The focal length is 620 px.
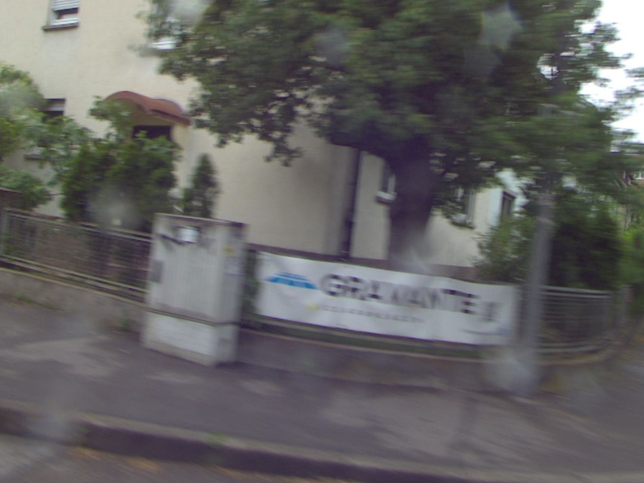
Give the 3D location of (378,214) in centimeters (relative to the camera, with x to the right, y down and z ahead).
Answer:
(99, -45, 1092)

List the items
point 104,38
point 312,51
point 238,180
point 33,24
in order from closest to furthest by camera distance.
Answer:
point 312,51
point 238,180
point 104,38
point 33,24

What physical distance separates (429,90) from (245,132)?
399 cm

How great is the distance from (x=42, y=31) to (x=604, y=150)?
11.8 metres

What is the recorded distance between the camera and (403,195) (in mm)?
7062

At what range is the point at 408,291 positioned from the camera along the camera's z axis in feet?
18.3

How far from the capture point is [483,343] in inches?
229

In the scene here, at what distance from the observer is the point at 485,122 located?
5638 millimetres

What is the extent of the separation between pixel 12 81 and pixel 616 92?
11.9 m

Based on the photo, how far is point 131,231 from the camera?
652 cm

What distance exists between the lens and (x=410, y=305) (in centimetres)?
552

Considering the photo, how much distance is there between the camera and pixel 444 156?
6.26 meters

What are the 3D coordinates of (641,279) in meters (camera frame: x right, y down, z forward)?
(5.55, 0.62, 10.99)

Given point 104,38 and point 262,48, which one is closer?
point 262,48

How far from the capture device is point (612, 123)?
6749 mm

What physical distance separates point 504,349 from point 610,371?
1.88 m

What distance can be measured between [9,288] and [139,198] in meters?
2.11

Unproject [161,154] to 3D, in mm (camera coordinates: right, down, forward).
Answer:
(-1824, -958, 7004)

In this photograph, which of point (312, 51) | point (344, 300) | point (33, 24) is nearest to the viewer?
point (312, 51)

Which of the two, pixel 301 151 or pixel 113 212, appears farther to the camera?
pixel 301 151

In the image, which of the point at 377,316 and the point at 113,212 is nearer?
the point at 377,316

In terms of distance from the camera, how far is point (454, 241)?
47.7 ft

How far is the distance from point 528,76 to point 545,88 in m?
1.63
